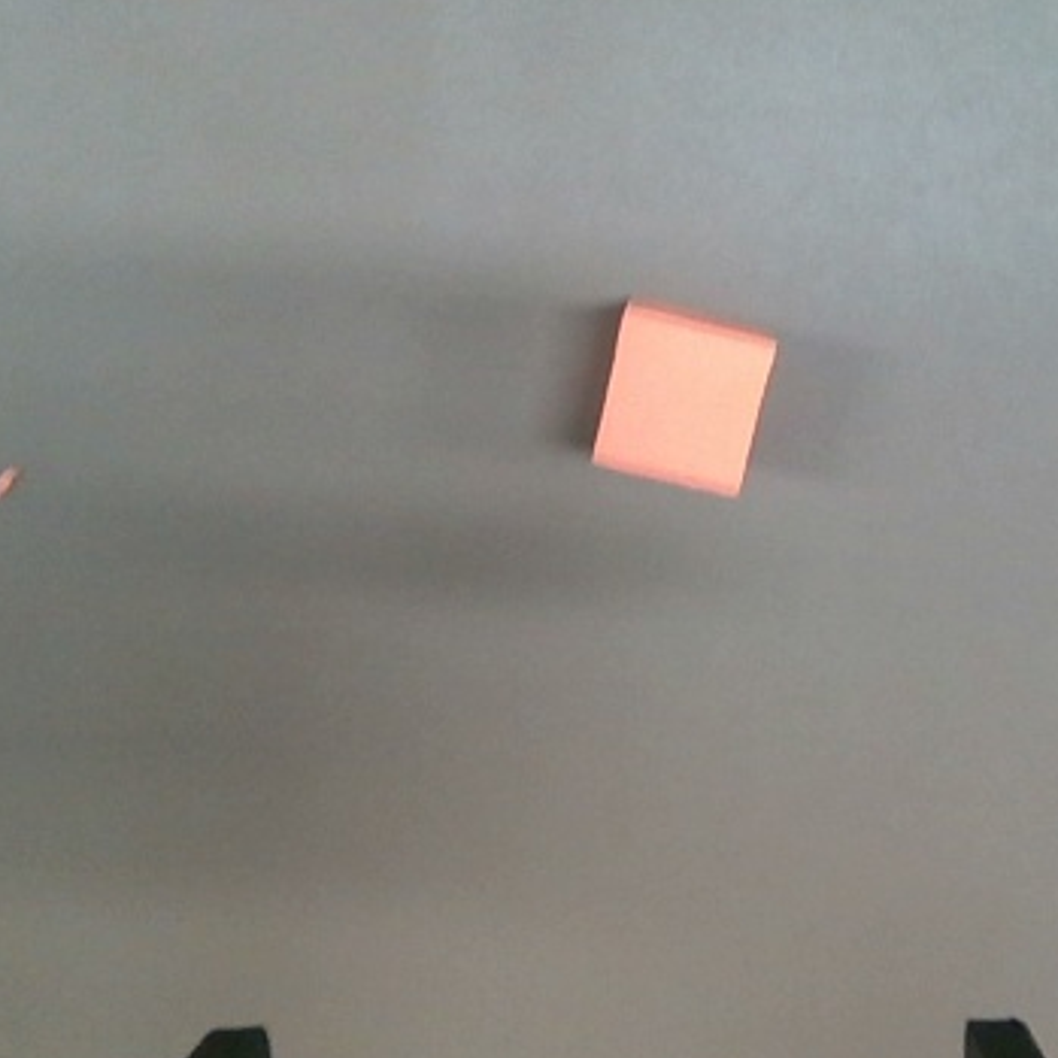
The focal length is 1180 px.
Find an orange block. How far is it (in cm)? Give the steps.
Pixel: (686, 398)
Opposite edges: (662, 480), (703, 318)
Span in pixels = √((703 - 662)² + (480 - 318)²) = 167 px
Actual span ≈ 6.6 cm
Distance from the camera = focal length · actual span / span in pixels = 1180 · 6.6 / 167 = 46.6 cm
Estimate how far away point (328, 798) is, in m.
0.56
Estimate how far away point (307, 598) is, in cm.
53.0
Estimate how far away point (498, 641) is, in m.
0.54
